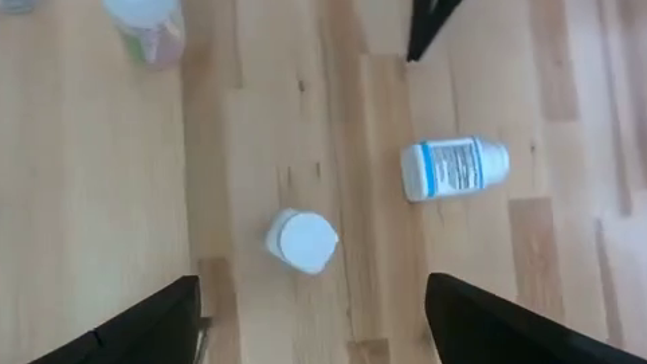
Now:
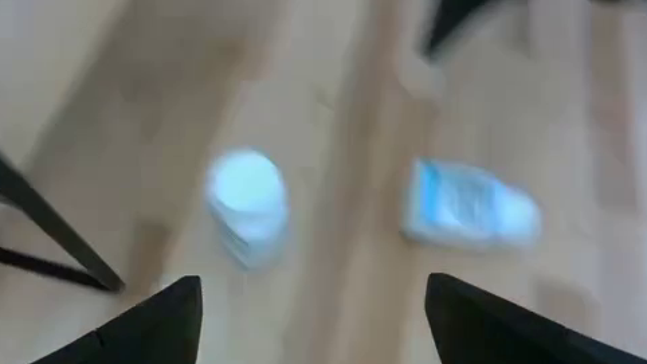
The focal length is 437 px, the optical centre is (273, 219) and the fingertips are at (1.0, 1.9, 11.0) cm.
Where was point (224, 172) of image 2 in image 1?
[285, 231]
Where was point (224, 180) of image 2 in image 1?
[286, 237]
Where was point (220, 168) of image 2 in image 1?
[280, 230]
